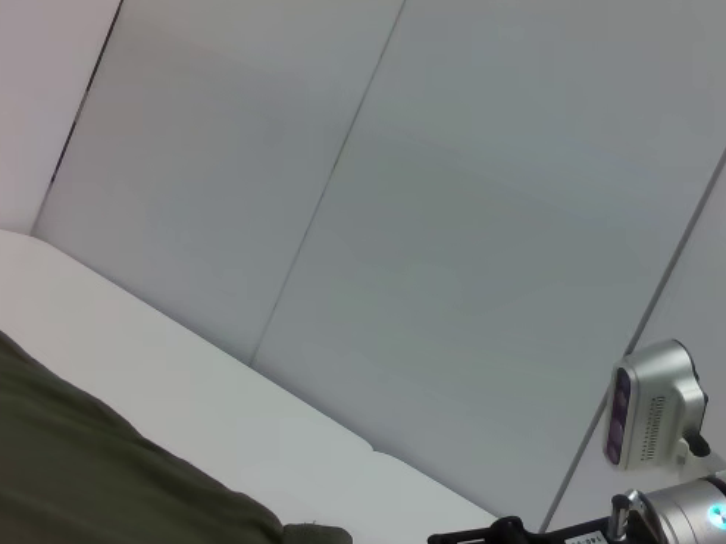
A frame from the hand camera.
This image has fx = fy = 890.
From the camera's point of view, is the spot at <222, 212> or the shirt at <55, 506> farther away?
the spot at <222, 212>
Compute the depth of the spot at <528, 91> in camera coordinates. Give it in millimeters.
907 millimeters
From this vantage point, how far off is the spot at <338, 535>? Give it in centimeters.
59.7 centimeters
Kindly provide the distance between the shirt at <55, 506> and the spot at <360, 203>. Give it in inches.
21.2 inches
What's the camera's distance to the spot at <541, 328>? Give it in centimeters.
87.6 centimeters
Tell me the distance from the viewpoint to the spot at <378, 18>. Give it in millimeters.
990 millimeters
